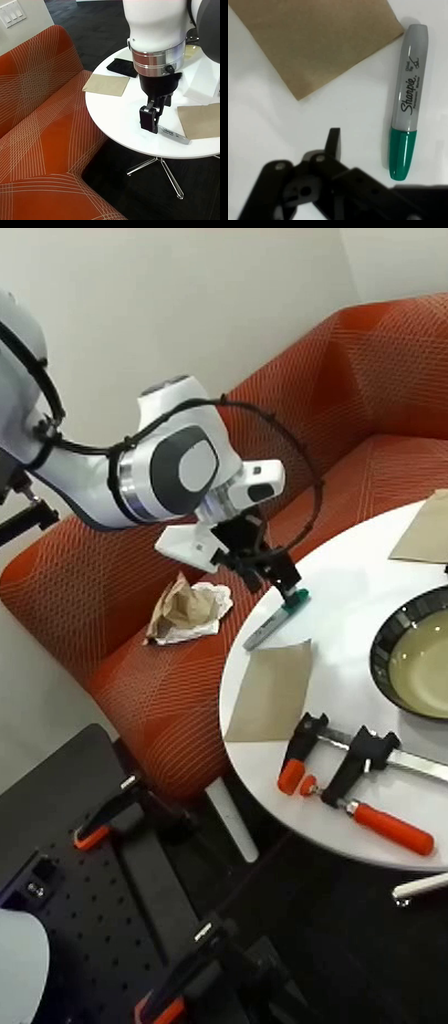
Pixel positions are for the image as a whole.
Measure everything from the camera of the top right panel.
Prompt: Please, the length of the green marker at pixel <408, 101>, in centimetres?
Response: Estimated 14.1 centimetres.

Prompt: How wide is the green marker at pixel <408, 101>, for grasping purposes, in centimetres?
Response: I'd say 2.2 centimetres.

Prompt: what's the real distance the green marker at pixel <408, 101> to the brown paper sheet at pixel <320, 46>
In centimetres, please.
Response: My estimate is 8.8 centimetres.

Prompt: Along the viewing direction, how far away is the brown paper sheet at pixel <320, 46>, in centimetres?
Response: It's 18.8 centimetres away.

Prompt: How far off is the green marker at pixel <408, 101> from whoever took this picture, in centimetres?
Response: Somewhere near 19.2 centimetres.

